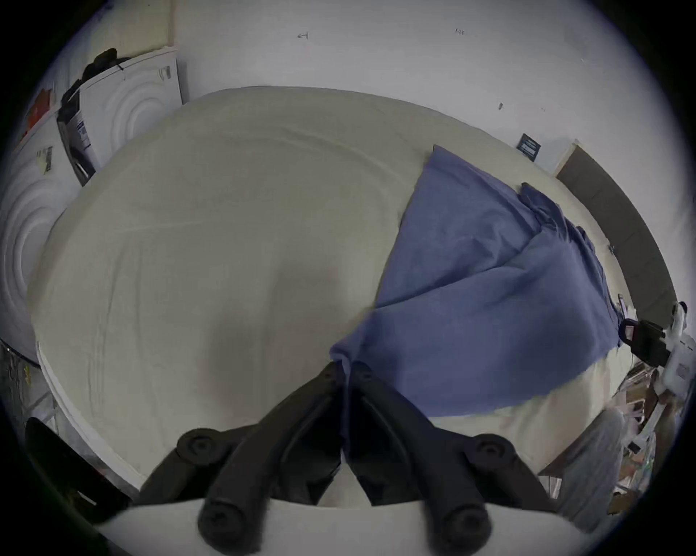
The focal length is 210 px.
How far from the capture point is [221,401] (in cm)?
9.3

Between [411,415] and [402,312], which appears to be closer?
[411,415]

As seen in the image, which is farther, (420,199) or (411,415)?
(420,199)

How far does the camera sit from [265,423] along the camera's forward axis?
0.056 m

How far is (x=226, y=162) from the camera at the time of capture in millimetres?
208

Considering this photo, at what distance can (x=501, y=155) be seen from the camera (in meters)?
0.468

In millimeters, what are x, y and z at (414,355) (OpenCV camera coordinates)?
(45, 53, 130)

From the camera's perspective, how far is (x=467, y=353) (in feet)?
0.442

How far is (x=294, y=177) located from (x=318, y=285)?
132 mm

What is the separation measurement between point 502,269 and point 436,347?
110mm

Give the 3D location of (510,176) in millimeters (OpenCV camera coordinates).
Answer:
(396, -250, 358)

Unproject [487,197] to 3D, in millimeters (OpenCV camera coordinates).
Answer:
(198, -116, 235)

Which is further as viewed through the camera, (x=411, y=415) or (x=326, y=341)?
(x=326, y=341)

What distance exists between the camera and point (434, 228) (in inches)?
7.33

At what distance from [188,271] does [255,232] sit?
65mm

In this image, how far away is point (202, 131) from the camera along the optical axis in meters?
0.267

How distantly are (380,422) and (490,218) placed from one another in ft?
0.832

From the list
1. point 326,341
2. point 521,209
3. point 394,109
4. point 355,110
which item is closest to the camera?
point 326,341

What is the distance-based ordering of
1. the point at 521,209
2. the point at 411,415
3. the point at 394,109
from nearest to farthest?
the point at 411,415 < the point at 521,209 < the point at 394,109

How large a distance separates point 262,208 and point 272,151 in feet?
0.396

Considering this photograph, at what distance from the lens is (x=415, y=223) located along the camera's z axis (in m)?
0.186

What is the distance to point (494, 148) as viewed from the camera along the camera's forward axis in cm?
50.2

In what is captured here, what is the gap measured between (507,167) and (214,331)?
0.691m
